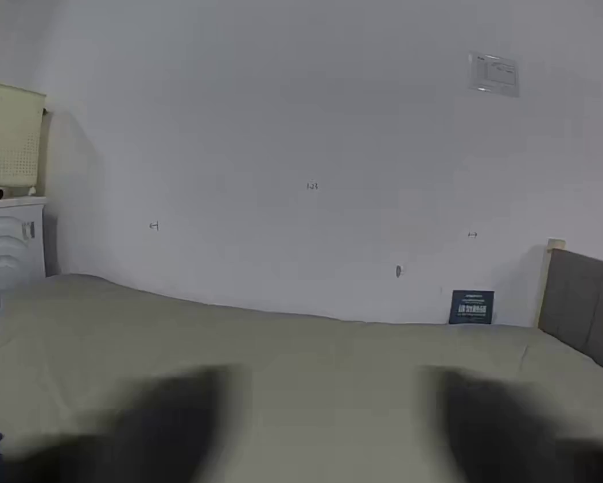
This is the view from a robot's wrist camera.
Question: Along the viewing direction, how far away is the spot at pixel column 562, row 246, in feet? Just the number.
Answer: 3.2

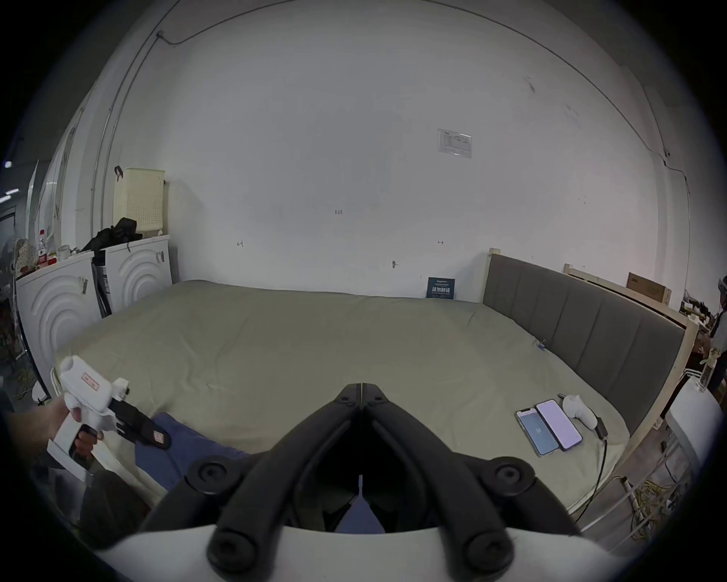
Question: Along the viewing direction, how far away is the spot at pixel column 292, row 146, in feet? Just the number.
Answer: 3.4

